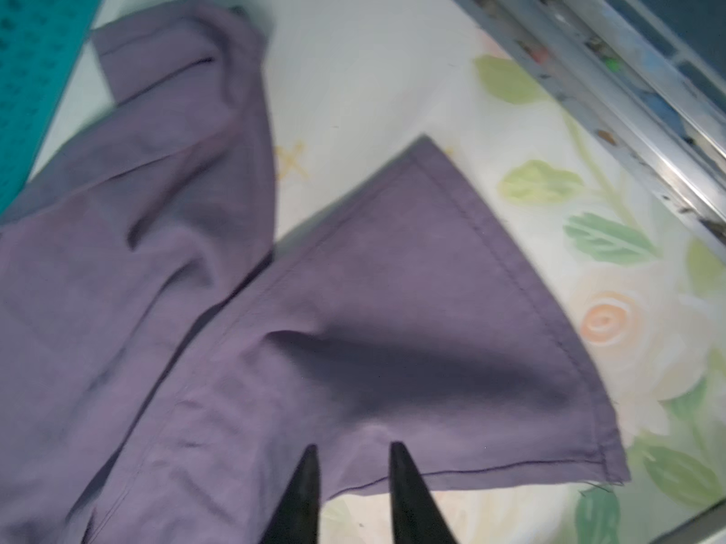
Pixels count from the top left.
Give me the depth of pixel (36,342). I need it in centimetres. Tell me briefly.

I'd say 24.1 cm.

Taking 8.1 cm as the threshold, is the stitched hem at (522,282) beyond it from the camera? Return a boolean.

true

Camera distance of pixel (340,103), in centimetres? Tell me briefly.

Maybe 18.8 cm.

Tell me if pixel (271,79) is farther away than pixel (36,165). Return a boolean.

false

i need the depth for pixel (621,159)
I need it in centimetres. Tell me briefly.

18.6 cm from the camera.

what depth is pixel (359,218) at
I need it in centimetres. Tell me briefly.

19.4 cm from the camera.

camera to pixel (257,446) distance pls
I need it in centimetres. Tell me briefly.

Somewhere near 21.9 cm.

